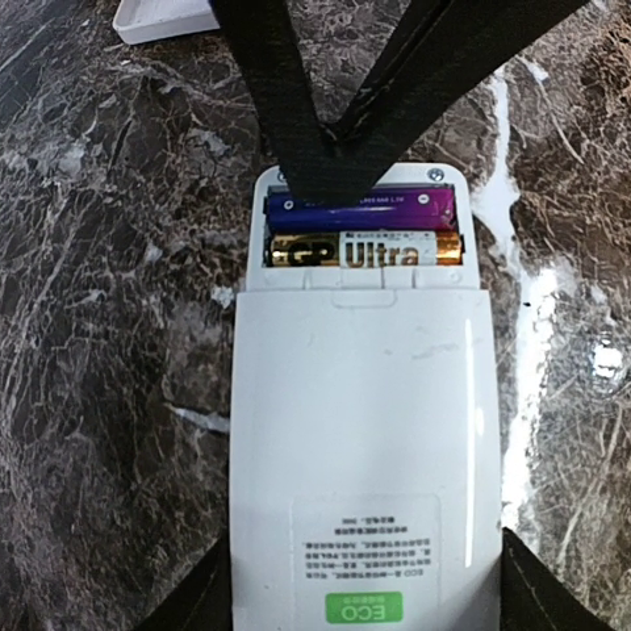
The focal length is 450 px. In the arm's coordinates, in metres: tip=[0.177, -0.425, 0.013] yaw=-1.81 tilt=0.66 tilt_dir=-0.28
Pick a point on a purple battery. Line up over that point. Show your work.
Purple battery: pixel (388, 209)
Where the gripper would land: (366, 556)
Gap right in the image: about 0.006 m
Gap up in the image: about 0.078 m
Image right, in the arm's axes = (cos(yaw), sin(yaw)) = (cos(-1.81), sin(-1.81)) = (-0.237, -0.972)
Image up, in the arm's axes = (-sin(yaw), cos(yaw)) = (0.972, -0.237)
Move = gap right * image right + gap up * image up = 0.006 * (-0.237, -0.972) + 0.078 * (0.972, -0.237) = (0.074, -0.024) m
New position = tip + move = (0.177, -0.425) + (0.074, -0.024) = (0.251, -0.449) m
Length of the move = sqrt(0.074^2 + (-0.024)^2) = 0.078 m
Already lined up (within 0.02 m)? 0.078 >= 0.02, so no
